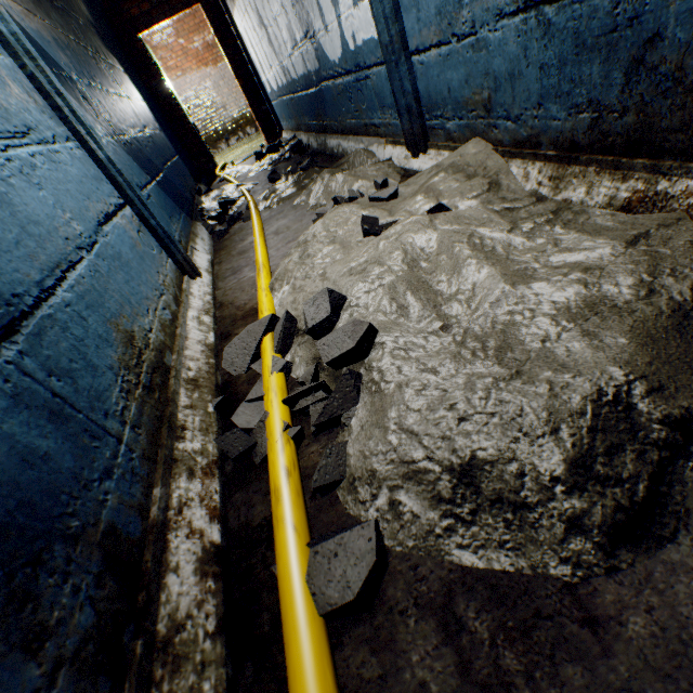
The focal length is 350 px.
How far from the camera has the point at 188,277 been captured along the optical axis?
81.5 inches

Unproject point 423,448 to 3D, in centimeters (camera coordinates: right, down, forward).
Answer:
(17, 23, 77)

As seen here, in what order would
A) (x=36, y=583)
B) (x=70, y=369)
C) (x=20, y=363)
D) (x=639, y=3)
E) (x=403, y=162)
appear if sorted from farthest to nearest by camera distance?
(x=403, y=162) > (x=639, y=3) > (x=70, y=369) > (x=20, y=363) > (x=36, y=583)

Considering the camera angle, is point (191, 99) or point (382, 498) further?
point (191, 99)

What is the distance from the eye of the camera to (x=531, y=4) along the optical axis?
1.16 metres

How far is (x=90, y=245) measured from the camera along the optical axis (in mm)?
1215

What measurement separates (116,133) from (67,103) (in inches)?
33.6

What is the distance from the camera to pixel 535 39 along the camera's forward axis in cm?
121

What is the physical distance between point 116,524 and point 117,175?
1.77 m

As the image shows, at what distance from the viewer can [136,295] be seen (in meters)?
1.35

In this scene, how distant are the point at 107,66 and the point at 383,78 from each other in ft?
9.84

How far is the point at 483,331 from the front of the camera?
3.27ft

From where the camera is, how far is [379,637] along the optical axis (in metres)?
0.62

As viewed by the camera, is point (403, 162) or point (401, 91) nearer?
point (401, 91)

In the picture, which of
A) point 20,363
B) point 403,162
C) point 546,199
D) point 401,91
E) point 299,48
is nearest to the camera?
point 20,363

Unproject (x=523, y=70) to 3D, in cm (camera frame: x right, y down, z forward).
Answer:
(67, -104, 131)

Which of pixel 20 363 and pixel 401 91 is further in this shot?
pixel 401 91

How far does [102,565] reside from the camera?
633 millimetres

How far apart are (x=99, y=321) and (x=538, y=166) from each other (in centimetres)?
172

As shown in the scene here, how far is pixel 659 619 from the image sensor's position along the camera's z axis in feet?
1.67

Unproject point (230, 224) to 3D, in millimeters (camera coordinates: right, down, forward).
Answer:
(-1084, -1134, 3227)

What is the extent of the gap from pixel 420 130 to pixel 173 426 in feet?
6.87

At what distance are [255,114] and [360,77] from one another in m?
4.80
